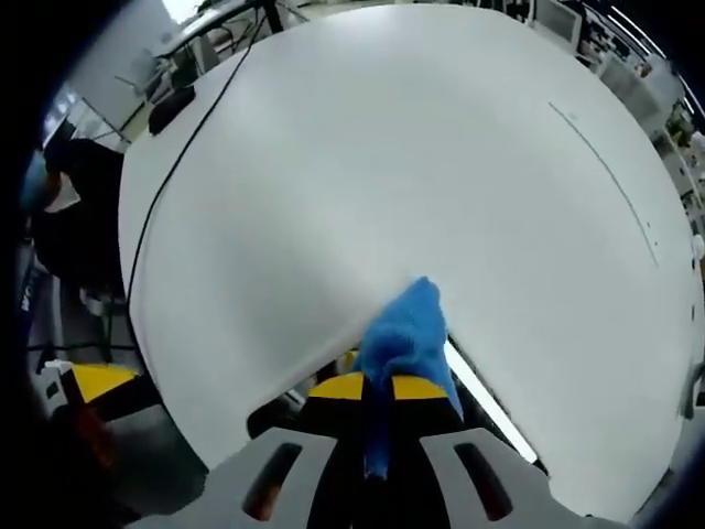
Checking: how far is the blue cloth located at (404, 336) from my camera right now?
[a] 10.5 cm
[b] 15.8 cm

[a] 10.5 cm

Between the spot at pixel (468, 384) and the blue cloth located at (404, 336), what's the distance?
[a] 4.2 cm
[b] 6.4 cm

[b] 6.4 cm

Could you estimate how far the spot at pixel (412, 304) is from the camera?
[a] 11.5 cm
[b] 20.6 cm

[a] 11.5 cm

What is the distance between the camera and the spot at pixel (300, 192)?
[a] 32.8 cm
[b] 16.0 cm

[b] 16.0 cm

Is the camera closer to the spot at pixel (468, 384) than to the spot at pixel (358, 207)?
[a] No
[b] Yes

[b] Yes

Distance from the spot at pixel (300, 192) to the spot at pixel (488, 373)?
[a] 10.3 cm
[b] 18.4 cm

[b] 18.4 cm

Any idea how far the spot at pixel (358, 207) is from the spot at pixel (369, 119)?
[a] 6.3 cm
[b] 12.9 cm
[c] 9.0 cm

[c] 9.0 cm

